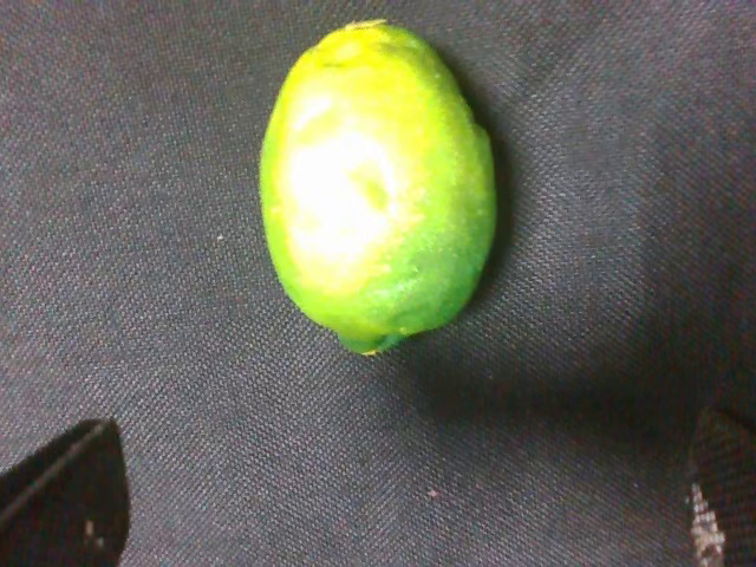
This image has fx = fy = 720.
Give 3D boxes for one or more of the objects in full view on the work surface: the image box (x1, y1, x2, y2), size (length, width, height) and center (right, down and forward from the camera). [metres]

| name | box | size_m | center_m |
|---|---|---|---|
| green lime | [260, 21, 496, 354] | [0.077, 0.063, 0.058] | [0.000, -0.026, 0.200] |

